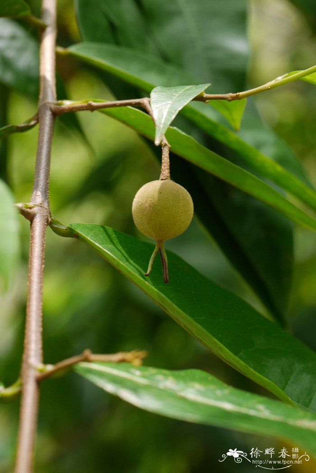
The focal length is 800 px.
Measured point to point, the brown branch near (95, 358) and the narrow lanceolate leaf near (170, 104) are 7.2 cm apart.
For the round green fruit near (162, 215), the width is 1.8 cm.
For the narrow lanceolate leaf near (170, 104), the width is 0.9 cm.
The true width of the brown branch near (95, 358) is 0.3 cm.
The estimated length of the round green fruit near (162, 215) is 3.0 cm.
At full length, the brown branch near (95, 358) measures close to 2.9 cm.
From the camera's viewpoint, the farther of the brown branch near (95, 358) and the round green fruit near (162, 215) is the round green fruit.
